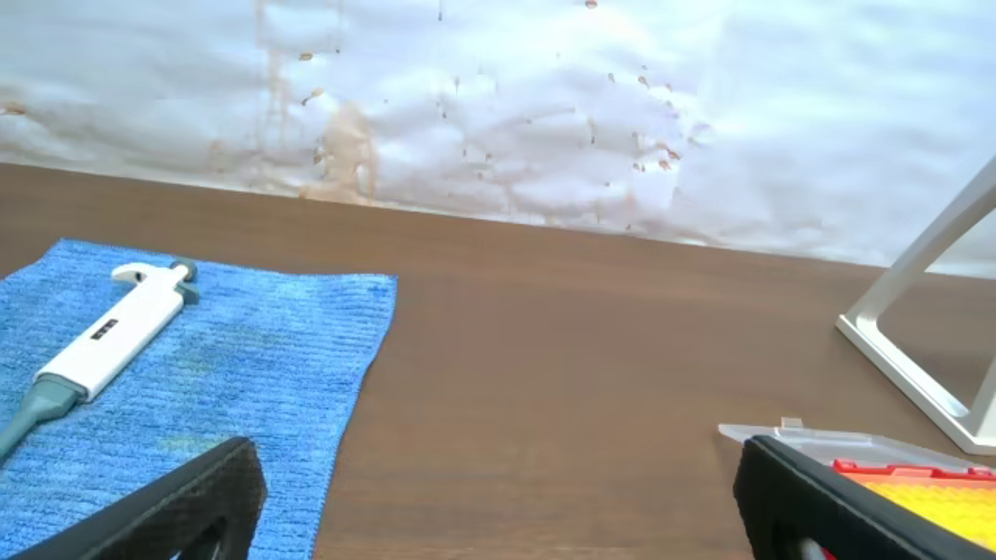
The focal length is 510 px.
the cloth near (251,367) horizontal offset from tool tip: left 6.8 in
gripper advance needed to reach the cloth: 7.7 in
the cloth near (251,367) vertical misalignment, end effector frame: down 5.1 in
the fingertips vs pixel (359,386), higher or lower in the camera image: lower
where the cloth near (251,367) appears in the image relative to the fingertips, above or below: above
